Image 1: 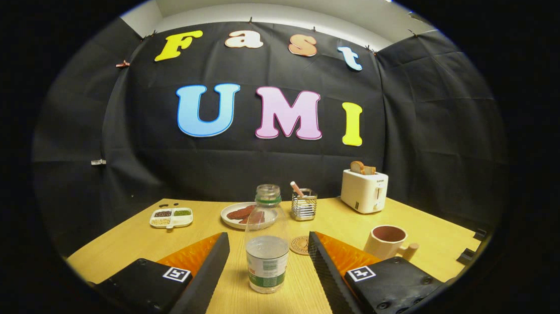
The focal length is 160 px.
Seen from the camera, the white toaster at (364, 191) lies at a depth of 21.0 inches.
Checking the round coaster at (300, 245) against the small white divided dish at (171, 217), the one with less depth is the round coaster.
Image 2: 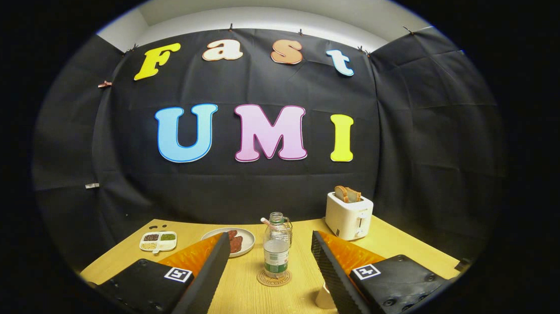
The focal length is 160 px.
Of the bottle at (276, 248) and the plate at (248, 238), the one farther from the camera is the plate.
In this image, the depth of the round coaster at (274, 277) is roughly 12.2 inches.
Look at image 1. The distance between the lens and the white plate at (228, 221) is 17.3 inches.
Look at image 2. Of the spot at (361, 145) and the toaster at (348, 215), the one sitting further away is the spot at (361, 145).
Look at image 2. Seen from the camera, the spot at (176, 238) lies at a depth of 17.9 inches.
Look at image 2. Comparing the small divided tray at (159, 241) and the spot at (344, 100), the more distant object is the spot at (344, 100).
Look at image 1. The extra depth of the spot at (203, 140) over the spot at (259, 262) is 20.4 inches.
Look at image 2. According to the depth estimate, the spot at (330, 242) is 4.4 inches from the camera.
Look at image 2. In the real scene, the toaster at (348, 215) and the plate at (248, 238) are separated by 14.5 inches, point to point.
